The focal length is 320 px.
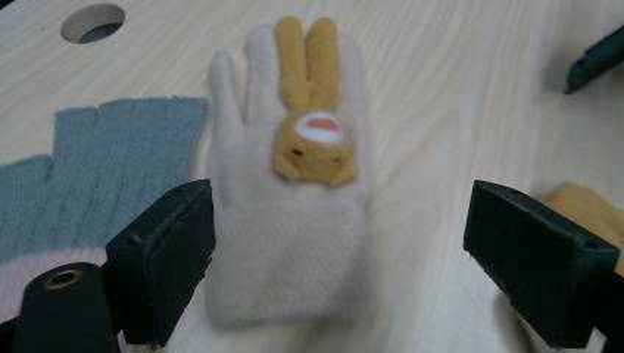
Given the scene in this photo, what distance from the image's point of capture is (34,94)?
8.40 inches

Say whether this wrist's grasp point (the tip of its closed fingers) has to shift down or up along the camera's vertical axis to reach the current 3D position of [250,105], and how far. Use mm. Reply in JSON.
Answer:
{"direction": "up", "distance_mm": 52}

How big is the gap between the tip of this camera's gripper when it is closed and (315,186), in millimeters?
64

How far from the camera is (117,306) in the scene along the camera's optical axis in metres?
0.06

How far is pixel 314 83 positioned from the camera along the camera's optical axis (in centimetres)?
20.6

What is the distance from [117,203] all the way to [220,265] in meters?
0.06

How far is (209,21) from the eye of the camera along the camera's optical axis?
0.25 m

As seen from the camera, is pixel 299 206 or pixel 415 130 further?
pixel 415 130

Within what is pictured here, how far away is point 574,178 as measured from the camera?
0.575ft

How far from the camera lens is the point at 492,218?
76 millimetres

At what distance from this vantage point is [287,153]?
17.2 cm

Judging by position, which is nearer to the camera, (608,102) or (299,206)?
(299,206)

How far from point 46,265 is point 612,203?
281 millimetres

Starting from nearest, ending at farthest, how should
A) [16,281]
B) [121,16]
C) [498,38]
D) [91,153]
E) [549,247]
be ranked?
1. [549,247]
2. [16,281]
3. [91,153]
4. [498,38]
5. [121,16]

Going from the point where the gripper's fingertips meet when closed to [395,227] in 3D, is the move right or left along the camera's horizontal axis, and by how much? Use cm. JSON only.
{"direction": "right", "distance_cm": 3.3}

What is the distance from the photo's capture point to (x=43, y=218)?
0.518 ft

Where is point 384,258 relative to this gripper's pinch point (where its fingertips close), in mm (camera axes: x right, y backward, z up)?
(26, -44, -34)

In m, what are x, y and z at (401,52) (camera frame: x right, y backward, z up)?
(0.065, -0.228, 0.089)

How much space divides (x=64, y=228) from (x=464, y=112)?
0.756ft

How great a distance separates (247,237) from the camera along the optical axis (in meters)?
0.16

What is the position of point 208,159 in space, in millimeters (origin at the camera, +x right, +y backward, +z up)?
(-60, -186, 9)

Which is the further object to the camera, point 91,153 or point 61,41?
point 61,41

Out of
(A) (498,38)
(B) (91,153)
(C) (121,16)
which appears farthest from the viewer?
(C) (121,16)

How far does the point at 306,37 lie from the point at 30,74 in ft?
0.65

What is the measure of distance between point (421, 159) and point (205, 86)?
5.82 inches

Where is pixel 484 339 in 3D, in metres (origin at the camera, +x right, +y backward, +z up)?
(0.076, -0.138, -0.071)

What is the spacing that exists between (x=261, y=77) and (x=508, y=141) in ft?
0.53
